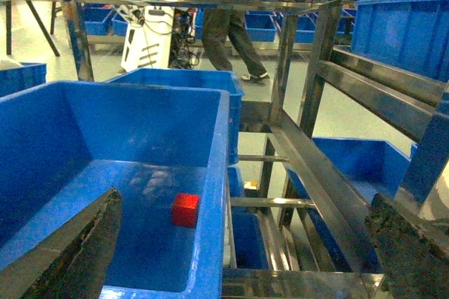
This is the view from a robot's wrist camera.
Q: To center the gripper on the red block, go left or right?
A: Left.
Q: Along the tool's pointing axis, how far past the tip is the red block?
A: 257 mm.
